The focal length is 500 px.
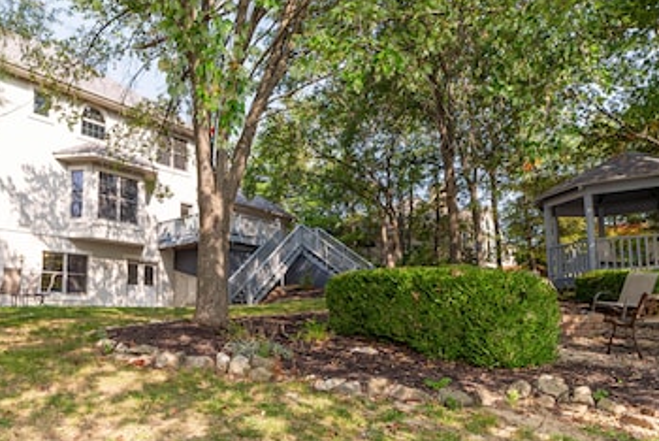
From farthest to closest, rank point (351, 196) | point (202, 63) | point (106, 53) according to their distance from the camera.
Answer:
point (351, 196) → point (106, 53) → point (202, 63)

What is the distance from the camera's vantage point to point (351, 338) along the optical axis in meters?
7.39

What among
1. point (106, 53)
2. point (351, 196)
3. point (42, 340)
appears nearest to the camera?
point (42, 340)

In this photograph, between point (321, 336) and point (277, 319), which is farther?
point (277, 319)

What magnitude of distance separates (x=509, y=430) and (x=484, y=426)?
18cm

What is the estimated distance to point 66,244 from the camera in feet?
54.3

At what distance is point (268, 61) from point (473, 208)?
32.6ft

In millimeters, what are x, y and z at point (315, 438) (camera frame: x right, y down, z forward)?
(-127, 1771, 3960)

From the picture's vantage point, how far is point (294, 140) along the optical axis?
1614 cm

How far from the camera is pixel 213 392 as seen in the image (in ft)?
15.9

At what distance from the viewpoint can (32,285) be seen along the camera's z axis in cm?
1512

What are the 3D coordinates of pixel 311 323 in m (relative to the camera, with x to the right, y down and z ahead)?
(-0.32, 1.61, 7.72)

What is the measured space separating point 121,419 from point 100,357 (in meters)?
2.10

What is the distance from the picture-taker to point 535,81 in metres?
8.98

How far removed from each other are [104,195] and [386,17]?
43.4 ft

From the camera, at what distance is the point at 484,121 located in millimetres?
15916

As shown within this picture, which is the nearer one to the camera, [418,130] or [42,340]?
[42,340]

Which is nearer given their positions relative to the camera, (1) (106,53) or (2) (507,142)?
(1) (106,53)

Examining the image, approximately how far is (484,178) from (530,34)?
15787mm

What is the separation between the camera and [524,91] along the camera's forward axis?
8928 millimetres

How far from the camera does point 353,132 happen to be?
1892 centimetres

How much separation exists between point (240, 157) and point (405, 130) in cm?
1228

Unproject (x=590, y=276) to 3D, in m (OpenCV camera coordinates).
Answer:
(5.78, 1.39, 12.93)
